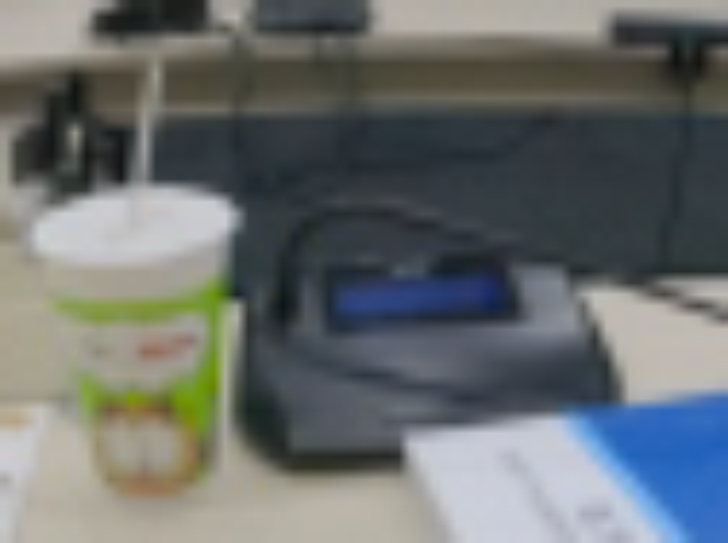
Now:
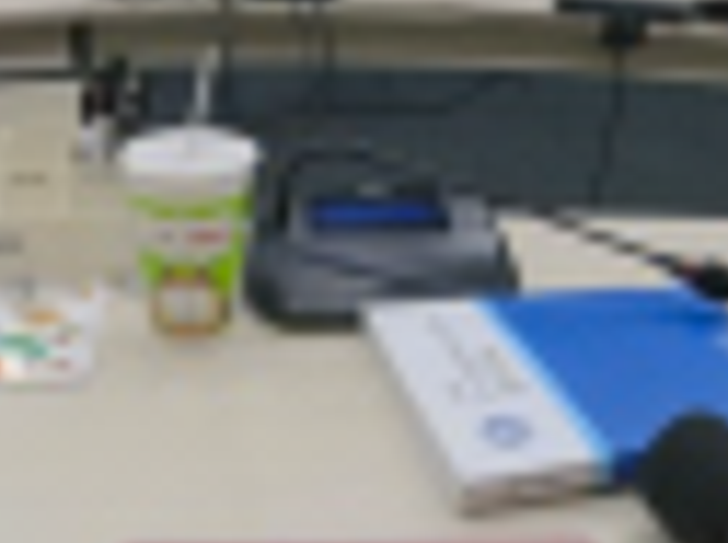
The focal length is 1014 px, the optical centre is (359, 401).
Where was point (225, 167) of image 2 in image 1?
[183, 245]
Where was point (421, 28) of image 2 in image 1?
[461, 67]
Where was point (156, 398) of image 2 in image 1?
out of view
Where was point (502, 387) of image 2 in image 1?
out of view
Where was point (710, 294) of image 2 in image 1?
out of view
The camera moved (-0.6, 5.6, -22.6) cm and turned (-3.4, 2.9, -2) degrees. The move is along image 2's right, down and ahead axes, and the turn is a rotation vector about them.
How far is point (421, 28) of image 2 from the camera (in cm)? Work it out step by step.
Same point in image 1: (461, 67)
Lens distortion: too large to triangulate
Depth ~ 178.7 cm
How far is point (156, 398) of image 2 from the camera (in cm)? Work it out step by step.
Same point in image 1: out of view, so can't triangulate
Depth ~ 65.0 cm
